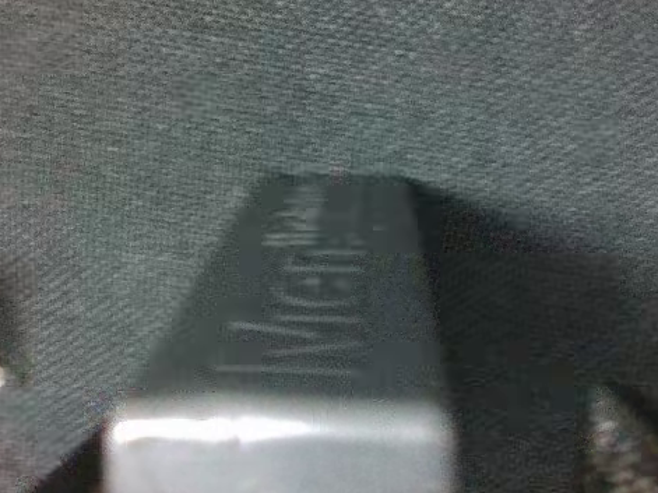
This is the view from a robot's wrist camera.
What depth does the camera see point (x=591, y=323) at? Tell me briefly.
Looks like 180 millimeters.

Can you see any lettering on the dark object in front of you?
Yes, there is blurry, pale lettering on its dark surface.

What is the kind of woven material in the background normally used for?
Woven fabric is normally used for making things like clothing, covers or upholstery.

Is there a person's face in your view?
No, there is no face in view.

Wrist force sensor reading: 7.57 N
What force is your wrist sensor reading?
My wrist force sensor is reading 7.57 N.

